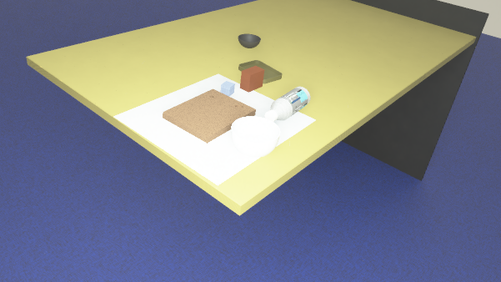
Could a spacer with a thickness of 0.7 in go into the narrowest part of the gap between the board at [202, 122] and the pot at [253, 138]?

Yes

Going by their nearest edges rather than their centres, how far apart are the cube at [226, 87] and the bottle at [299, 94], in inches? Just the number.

5.6

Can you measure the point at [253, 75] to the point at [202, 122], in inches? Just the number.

10.1

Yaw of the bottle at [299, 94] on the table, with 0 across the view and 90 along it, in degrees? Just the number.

54

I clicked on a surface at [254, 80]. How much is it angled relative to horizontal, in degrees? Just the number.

90

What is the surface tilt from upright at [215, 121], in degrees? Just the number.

90

